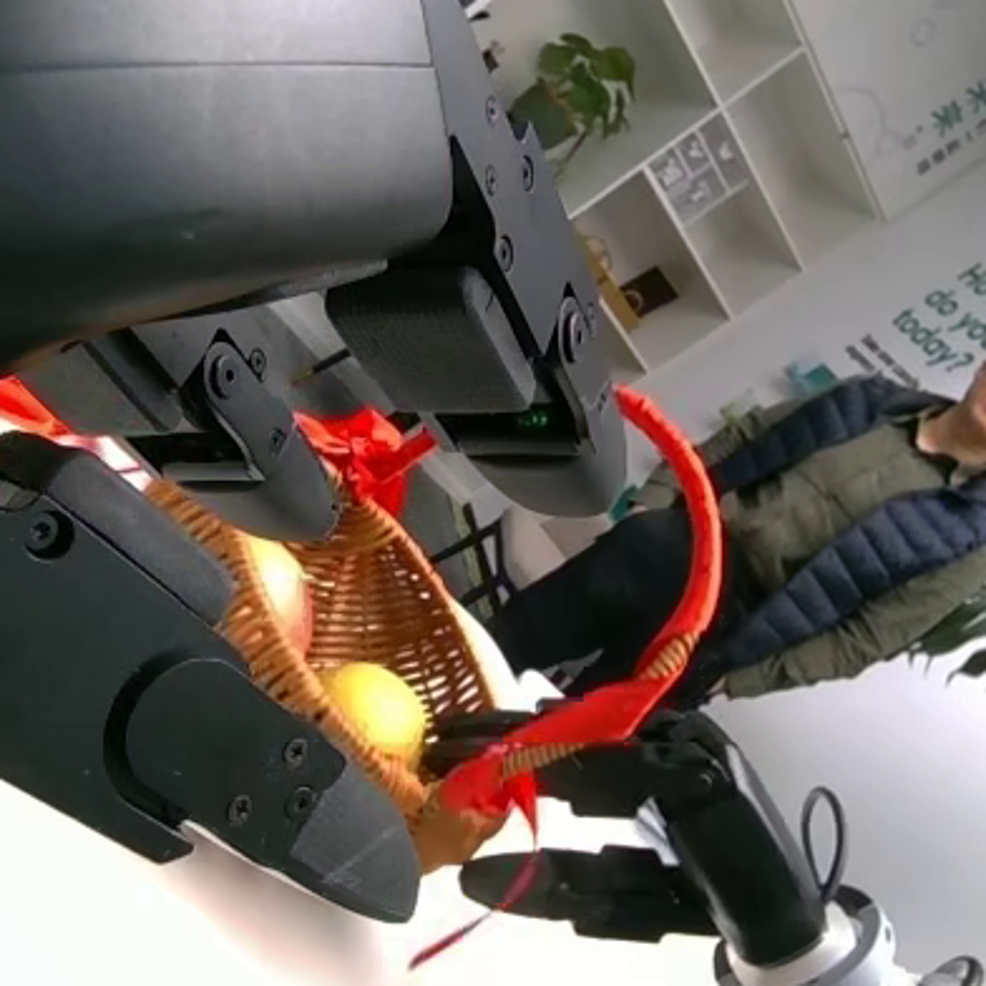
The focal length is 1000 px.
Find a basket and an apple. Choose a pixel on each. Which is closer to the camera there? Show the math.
Basket: pixel (381, 607), depth ≈ 47.4 cm
Apple: pixel (368, 695), depth ≈ 39.3 cm
Depths: 39.3 < 47.4
Closer: apple
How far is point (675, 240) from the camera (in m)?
4.16
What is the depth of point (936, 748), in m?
2.66
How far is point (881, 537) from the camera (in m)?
1.97
